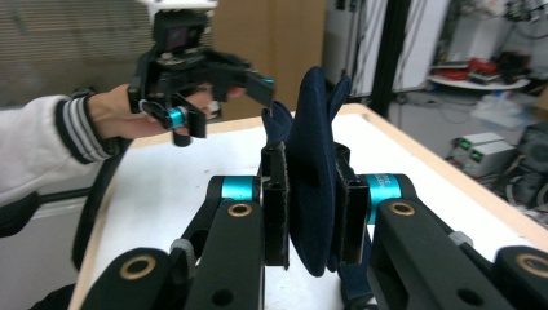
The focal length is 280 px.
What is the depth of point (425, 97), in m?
2.501
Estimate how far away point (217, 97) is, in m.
0.307
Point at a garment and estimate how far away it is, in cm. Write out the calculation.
Position in the image: (53, 149)
Opposite edges: (31, 102), (60, 179)
Span in pixels = √((60 − 31)² + (179 − 102)²) = 82 px
Real span ≈ 8.9 cm
Depth = focal length × real span / span in pixels = 280 × 8.9 / 82 = 30.4 cm
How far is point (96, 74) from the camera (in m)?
1.824
